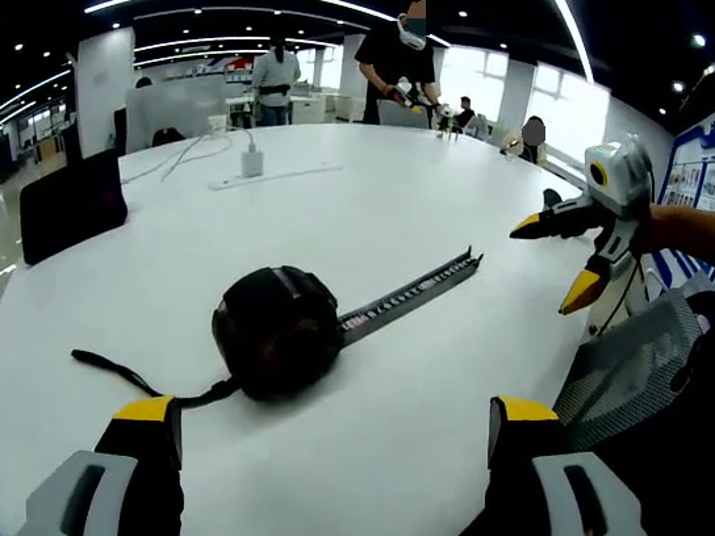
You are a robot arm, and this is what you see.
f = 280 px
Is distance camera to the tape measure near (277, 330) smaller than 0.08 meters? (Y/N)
N
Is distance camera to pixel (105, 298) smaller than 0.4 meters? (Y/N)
Y
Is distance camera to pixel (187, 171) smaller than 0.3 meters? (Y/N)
N
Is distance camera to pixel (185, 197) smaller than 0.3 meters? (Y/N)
N
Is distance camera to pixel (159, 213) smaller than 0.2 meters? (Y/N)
N
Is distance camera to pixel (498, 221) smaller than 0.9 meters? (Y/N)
Y
